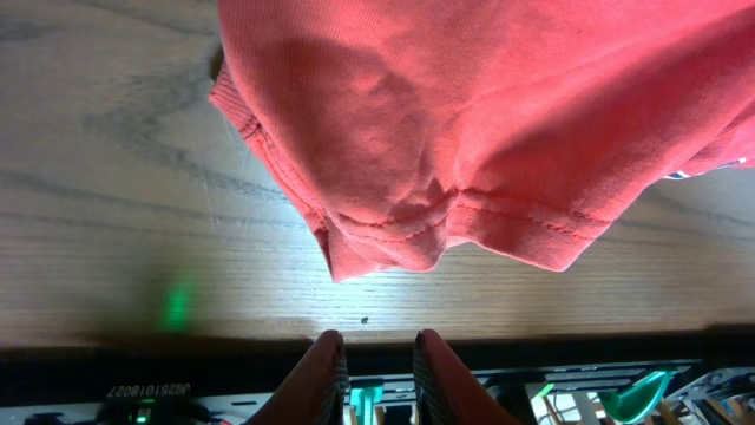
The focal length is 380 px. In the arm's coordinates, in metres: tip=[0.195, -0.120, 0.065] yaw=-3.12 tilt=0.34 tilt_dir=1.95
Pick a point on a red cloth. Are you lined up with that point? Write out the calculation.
Red cloth: at (452, 123)
Spot straight below the gripper: (360, 213)
Error right in the image ~ 0.033 m
Error up in the image ~ 0.022 m
Image right, in the arm's axes = (cos(yaw), sin(yaw)) = (cos(-3.12), sin(-3.12)) = (-1.000, -0.022)
Image up, in the arm's axes = (-sin(yaw), cos(yaw)) = (0.022, -1.000)
Move = error right * image right + error up * image up = 0.033 * (-1.000, -0.022) + 0.022 * (0.022, -1.000) = (-0.033, -0.023) m
Target = tip + move = (0.195, -0.120) + (-0.033, -0.023) = (0.162, -0.143) m
Distance to move = sqrt((-0.033)**2 + (-0.023)**2) = 0.040 m
Lined up (within 0.02 m)? 0.040 >= 0.02, so no
